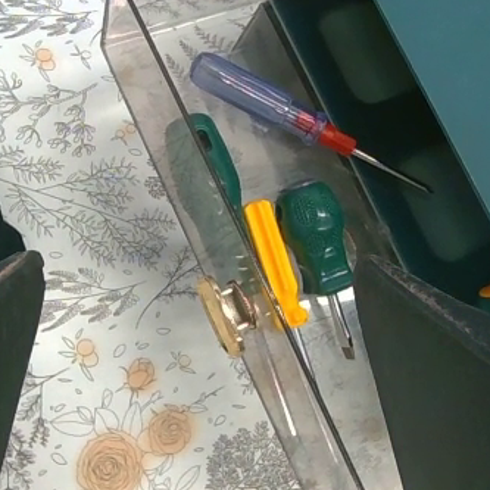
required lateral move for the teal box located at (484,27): Right
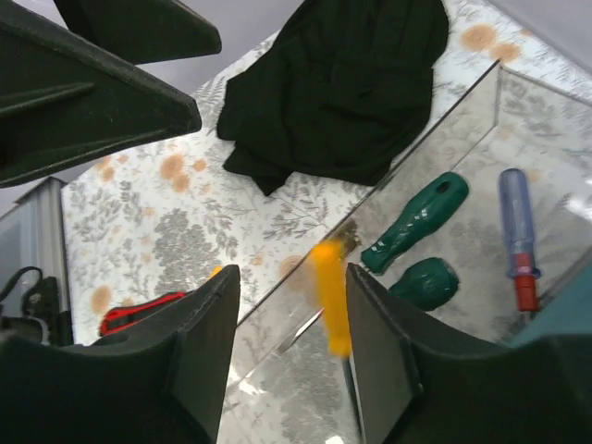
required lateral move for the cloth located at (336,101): Right
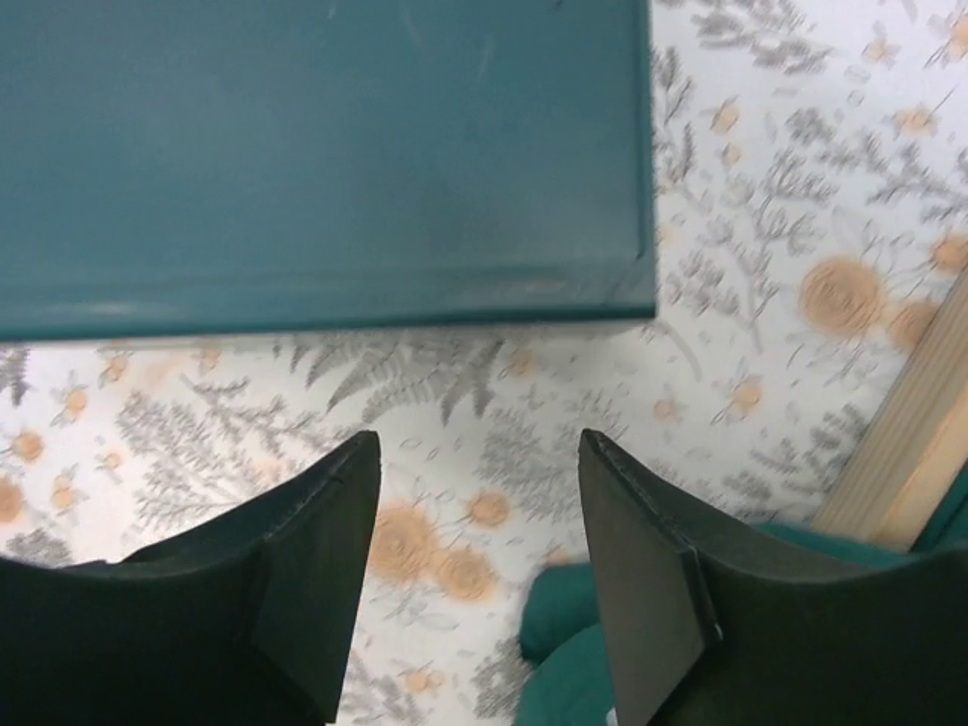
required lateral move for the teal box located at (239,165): Left
